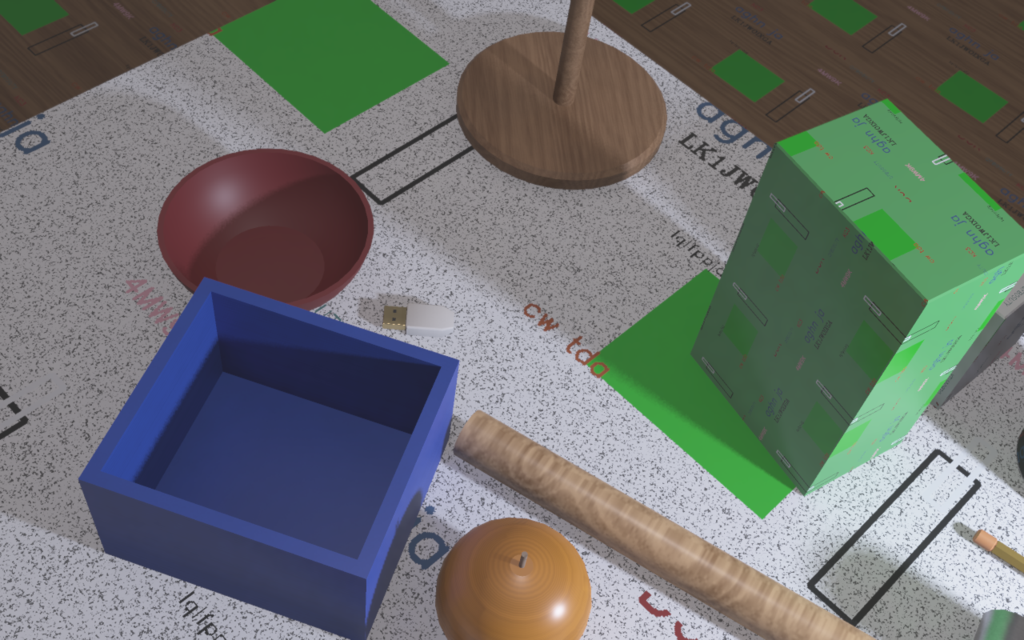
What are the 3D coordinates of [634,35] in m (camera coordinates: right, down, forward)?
(0.213, -0.494, 2.075)

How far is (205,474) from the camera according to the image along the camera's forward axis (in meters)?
0.558

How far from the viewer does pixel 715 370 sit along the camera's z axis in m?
0.618

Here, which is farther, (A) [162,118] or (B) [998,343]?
(A) [162,118]

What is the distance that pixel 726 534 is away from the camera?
57.3 cm

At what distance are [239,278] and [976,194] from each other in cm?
36.2

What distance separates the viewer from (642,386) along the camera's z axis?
2.033 feet

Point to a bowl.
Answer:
(267, 226)

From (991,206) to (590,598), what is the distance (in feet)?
0.770

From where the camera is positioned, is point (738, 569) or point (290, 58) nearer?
point (738, 569)

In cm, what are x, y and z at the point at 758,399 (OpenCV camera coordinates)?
(12.2, 3.9, 59.3)

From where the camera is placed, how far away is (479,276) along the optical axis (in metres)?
0.651

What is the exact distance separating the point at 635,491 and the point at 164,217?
273mm

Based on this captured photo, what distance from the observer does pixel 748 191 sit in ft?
2.337

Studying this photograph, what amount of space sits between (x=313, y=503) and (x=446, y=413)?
0.250ft

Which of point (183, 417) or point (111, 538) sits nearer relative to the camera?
point (111, 538)

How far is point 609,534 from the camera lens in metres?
0.546

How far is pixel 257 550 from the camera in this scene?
478mm

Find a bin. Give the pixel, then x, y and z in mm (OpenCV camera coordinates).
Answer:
(274, 458), at (-113, 66, 568)
